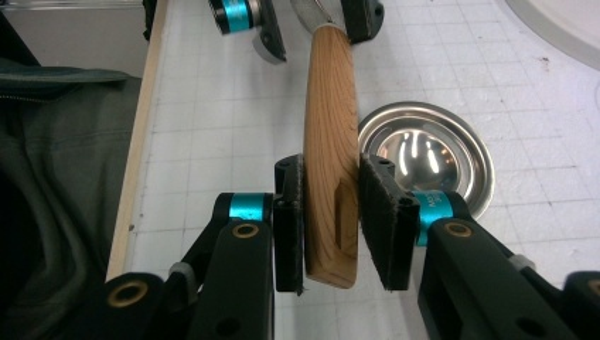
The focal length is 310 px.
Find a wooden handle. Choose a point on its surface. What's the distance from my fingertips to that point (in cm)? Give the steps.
Where the fingertips would meet: at (324, 187), depth ~ 11.2 cm
Wooden handle: at (331, 121), depth ~ 9.4 cm
Ahead = object depth - fingertip depth = 9.4 - 11.2 = -1.8 cm
Right of the fingertips ~ 0.1 cm
Down from the fingertips ~ -2.1 cm
Straight-line distance = sqrt(ahead**2 + right**2 + down**2) = sqrt((-1.8)**2 + 0.1**2 + (-2.1)**2) = 2.8 cm
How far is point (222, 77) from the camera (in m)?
0.197
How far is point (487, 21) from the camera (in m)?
0.221
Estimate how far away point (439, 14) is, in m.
0.224
